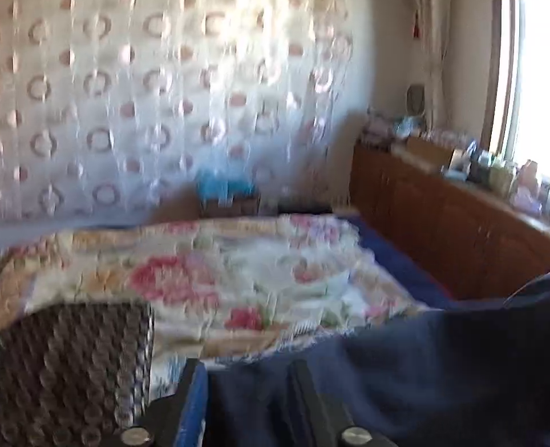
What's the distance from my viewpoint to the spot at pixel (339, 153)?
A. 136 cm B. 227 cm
B
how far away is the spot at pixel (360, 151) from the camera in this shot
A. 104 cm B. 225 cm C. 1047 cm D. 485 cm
B
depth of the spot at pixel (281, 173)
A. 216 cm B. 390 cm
A
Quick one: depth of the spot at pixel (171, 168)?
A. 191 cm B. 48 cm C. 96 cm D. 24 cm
A
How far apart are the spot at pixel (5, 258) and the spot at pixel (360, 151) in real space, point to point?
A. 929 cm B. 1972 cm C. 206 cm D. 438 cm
C
